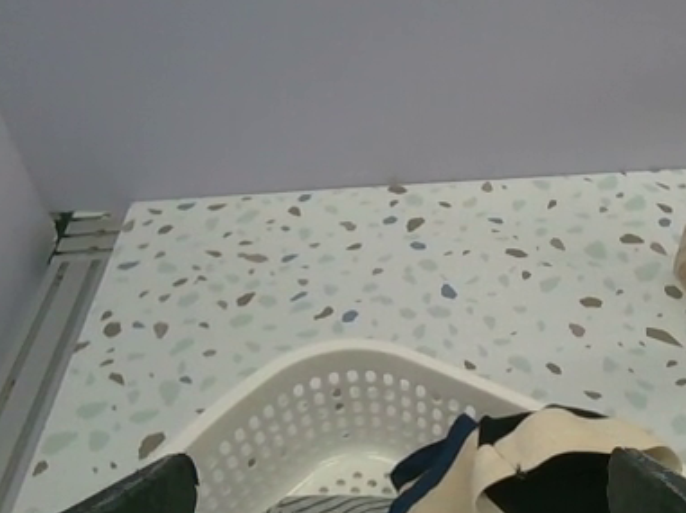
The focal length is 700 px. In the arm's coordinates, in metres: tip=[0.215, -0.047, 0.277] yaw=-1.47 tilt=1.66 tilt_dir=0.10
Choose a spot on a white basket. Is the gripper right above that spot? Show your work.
White basket: pixel (324, 420)
Spot straight below the gripper: below the image
Gap right in the image ≈ -0.069 m
Gap up in the image ≈ 0.212 m
Image right, in the arm's axes = (cos(yaw), sin(yaw)) = (cos(-1.47), sin(-1.47)) = (0.101, -0.995)
Image up, in the arm's axes = (-sin(yaw), cos(yaw)) = (0.995, 0.101)
Move = gap right · image right + gap up · image up = -0.069 · (0.101, -0.995) + 0.212 · (0.995, 0.101) = (0.204, 0.090) m
New position = tip + move = (0.215, -0.047) + (0.204, 0.090) = (0.419, 0.043) m
Length of the move = √(0.204² + 0.090²) = 0.223 m
Lined up (within 0.02 m)? 0.223 ≥ 0.02, so no
